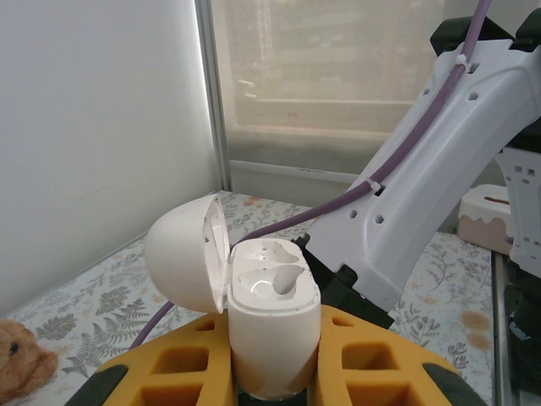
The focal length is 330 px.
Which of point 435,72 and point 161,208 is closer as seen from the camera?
point 435,72

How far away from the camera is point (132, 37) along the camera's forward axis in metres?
0.746

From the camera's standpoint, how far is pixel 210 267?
0.224 feet

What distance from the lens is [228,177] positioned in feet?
3.480

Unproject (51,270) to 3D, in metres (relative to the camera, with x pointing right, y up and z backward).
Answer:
(-0.447, -0.139, -0.683)

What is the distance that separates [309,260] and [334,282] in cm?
3.0

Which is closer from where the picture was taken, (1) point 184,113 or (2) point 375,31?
(2) point 375,31

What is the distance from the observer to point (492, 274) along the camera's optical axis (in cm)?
58.8

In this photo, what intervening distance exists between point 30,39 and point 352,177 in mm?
754

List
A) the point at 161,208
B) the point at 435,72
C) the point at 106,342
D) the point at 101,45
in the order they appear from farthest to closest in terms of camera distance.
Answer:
the point at 161,208 > the point at 101,45 > the point at 106,342 > the point at 435,72

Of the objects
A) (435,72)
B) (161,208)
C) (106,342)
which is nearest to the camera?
(435,72)

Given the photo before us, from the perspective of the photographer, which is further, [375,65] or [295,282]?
[375,65]

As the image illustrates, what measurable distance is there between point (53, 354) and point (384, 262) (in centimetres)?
50.8

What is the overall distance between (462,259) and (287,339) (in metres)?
0.682

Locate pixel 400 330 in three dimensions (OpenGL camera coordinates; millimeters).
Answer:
(197, -188, -489)

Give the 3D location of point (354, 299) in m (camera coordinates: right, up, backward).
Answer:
(0.051, -0.056, -0.194)

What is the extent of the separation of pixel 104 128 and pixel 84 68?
12.7cm

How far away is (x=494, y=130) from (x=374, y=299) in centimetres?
12.8

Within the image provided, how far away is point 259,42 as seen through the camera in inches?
34.61

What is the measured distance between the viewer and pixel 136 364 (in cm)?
6.3

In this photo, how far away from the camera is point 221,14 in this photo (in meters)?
0.893

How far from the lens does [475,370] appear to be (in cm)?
42.1

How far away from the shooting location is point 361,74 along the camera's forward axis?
0.793m
